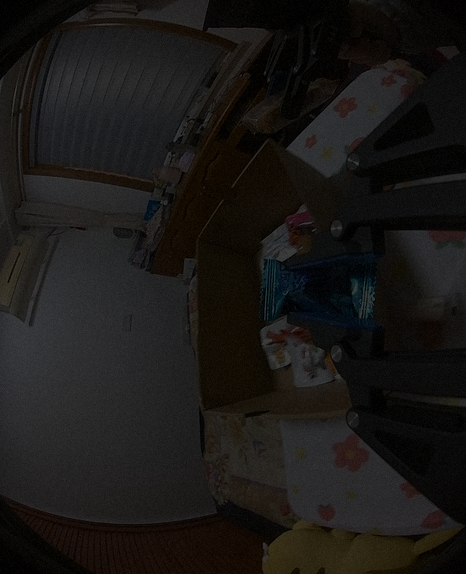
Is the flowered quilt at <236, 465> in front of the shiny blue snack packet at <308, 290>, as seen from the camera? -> Nope.
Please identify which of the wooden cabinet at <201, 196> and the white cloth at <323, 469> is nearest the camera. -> The white cloth.
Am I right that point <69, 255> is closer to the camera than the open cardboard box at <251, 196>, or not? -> Nope.
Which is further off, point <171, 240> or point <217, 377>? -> Point <171, 240>.
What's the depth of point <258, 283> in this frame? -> 0.426 m.
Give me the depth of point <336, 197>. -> 0.252 m.
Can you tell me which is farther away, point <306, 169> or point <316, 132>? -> Point <316, 132>.
